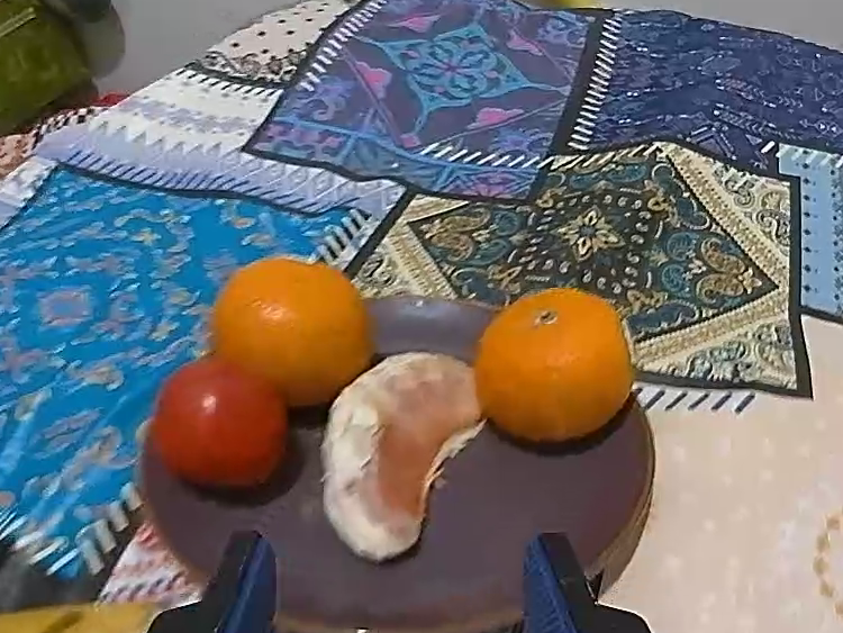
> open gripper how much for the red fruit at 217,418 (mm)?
49 mm
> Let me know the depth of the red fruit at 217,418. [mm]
232 mm
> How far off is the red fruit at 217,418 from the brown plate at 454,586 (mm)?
97 mm
